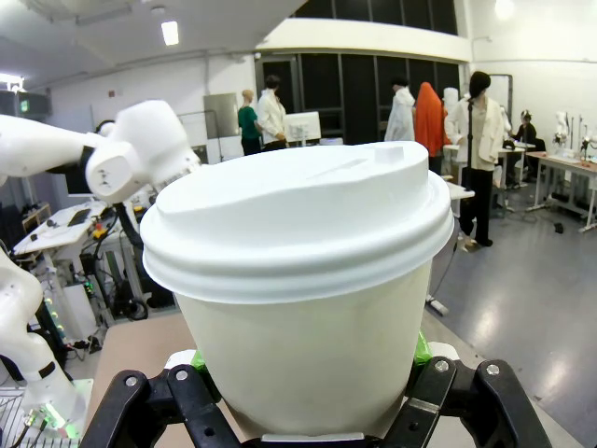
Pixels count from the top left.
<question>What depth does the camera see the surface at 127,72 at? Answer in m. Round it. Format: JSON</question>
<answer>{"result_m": 5.14}</answer>
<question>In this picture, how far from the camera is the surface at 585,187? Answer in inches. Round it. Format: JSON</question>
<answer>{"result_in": 139}</answer>
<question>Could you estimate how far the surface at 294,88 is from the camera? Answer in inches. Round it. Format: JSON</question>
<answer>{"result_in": 245}</answer>
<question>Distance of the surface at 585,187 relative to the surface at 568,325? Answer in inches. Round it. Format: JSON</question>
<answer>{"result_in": 117}</answer>
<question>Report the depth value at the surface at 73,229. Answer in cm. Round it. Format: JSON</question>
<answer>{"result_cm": 205}</answer>
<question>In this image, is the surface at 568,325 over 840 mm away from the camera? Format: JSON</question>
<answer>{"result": true}</answer>
